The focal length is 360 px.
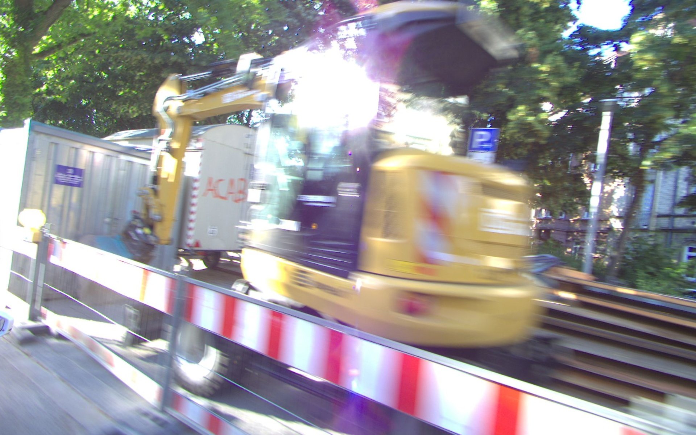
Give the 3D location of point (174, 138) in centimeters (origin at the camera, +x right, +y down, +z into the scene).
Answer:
(-231, -113, 472)

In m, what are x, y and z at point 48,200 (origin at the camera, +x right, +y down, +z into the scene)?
(-3.93, -0.34, 4.66)

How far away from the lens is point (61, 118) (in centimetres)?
2429

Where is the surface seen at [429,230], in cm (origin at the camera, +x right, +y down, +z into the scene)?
(44, 1, 196)

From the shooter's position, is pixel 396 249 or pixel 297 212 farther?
pixel 297 212

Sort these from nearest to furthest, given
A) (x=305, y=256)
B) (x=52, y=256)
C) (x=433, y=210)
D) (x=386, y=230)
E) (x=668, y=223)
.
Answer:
(x=433, y=210)
(x=386, y=230)
(x=305, y=256)
(x=52, y=256)
(x=668, y=223)

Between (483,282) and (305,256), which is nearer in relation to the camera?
(483,282)

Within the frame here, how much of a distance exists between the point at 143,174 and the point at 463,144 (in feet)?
17.2

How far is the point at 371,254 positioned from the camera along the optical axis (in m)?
2.07

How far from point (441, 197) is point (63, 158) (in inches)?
204

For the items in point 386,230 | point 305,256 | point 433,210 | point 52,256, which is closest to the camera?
point 433,210

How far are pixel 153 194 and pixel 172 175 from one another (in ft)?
1.17

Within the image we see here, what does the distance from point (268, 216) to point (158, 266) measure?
13.7ft

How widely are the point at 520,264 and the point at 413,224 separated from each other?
907mm

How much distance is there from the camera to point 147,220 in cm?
491

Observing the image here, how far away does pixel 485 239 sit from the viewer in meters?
2.12

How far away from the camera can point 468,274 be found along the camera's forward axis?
2070 millimetres

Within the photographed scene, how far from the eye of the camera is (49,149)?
15.1ft

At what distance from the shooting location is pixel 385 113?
215 centimetres

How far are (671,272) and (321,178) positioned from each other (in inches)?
458

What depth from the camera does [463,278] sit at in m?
2.06

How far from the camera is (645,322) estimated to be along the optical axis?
12.3ft

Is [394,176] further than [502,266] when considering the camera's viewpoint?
No
